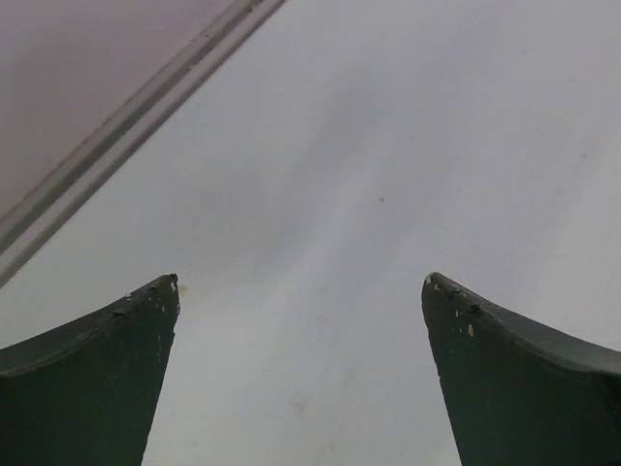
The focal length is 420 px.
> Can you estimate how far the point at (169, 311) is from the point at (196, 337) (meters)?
0.092
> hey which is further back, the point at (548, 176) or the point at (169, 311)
point at (548, 176)
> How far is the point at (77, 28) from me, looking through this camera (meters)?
0.236
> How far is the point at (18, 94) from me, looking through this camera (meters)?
0.230
